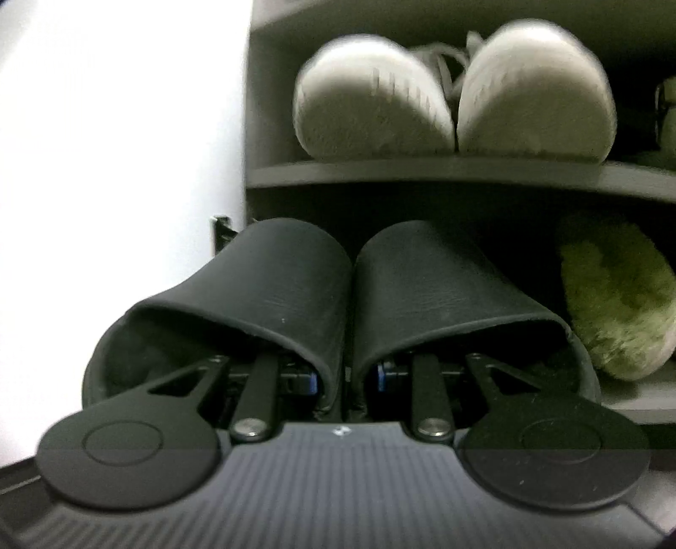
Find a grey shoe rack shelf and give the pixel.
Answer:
(423, 171)

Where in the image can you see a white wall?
[118, 148]

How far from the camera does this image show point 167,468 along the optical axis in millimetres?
41

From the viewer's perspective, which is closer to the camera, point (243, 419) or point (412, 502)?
point (412, 502)

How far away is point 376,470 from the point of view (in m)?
0.047

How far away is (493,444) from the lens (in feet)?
0.162

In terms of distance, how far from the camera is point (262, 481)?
0.141ft

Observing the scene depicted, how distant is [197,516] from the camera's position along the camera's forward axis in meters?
0.033

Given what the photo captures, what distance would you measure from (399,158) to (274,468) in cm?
23.0

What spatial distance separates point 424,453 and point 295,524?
0.089ft

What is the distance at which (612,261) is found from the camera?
0.210 meters

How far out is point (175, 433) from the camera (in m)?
0.050

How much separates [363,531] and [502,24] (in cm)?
37.3

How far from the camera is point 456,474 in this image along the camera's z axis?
44 mm

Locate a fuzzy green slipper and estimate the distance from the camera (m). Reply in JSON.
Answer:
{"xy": [613, 292], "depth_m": 0.197}

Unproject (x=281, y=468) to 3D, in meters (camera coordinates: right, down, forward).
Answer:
(-0.011, 0.034, 0.046)

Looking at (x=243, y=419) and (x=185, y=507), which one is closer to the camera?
(x=185, y=507)

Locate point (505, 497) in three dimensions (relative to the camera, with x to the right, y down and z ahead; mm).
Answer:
(26, 37, 36)
